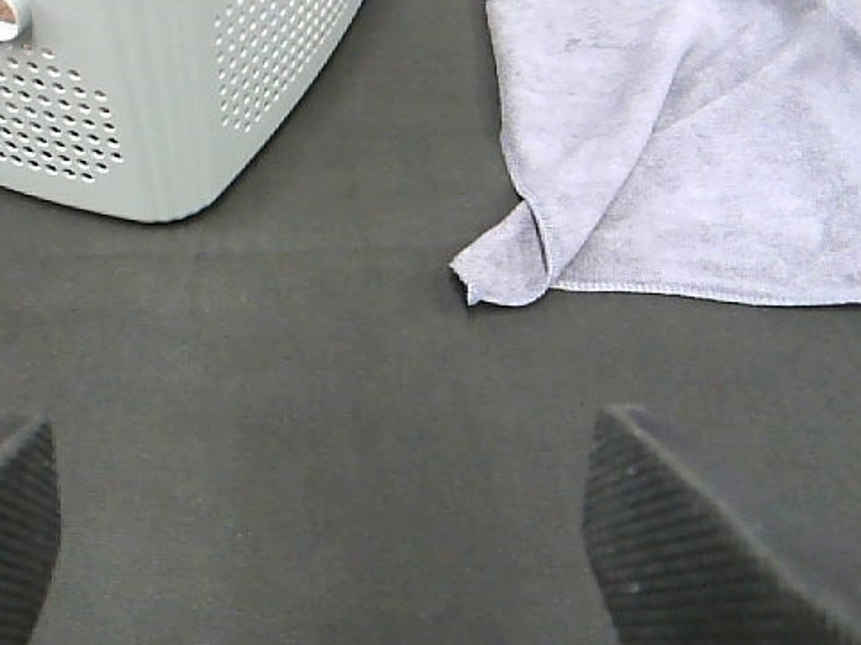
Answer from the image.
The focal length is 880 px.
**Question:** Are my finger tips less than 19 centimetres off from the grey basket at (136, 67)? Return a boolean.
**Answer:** False

